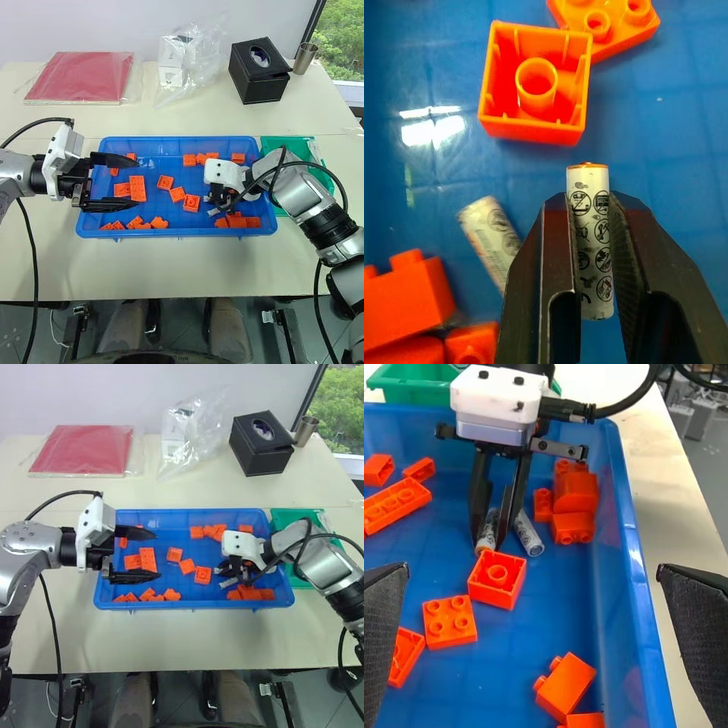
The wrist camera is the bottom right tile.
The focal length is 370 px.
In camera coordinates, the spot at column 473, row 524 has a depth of 10.5 in.
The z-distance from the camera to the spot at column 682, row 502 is 13.8 in.
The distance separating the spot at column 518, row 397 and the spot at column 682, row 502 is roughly 8.7 in.
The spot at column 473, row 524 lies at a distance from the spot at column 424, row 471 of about 3.6 in.
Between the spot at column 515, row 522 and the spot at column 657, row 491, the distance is 6.0 in.
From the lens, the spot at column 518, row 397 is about 7.1 in away.
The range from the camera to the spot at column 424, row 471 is 12.6 in.
